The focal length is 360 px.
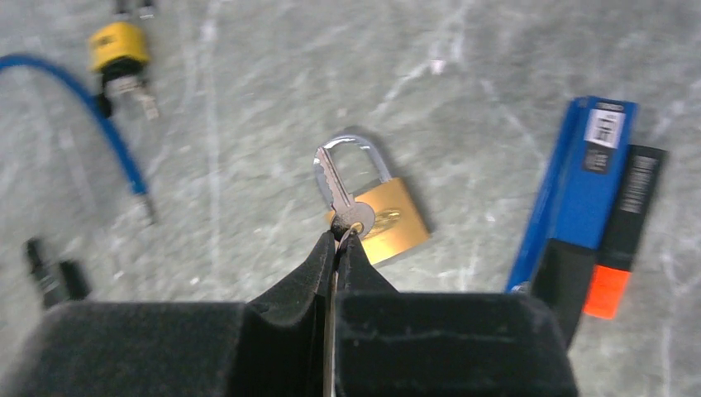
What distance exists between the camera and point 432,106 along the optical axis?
0.256 meters

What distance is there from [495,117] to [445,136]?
0.035m

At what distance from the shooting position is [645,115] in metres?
0.212

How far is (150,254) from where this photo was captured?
37.6cm

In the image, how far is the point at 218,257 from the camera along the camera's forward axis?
0.342 meters

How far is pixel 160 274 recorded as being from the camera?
0.374m

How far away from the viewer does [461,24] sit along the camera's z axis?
0.795ft

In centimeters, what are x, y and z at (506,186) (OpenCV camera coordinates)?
(10.2, -0.7, 24.4)

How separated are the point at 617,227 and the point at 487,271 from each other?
84 mm

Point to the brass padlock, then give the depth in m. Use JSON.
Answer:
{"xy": [396, 222], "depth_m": 0.258}

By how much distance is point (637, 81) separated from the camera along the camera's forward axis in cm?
21.1

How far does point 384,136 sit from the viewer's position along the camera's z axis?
270mm

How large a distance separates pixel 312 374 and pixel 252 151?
277mm

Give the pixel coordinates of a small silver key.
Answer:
[339,193]

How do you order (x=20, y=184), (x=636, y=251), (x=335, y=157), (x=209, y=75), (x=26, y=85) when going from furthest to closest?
(x=20, y=184) → (x=26, y=85) → (x=209, y=75) → (x=335, y=157) → (x=636, y=251)

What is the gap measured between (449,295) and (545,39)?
24.7 cm

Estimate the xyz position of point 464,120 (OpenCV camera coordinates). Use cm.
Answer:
(7.4, -5.3, 24.9)

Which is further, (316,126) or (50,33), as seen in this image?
(50,33)

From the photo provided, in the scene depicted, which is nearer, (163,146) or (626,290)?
(626,290)
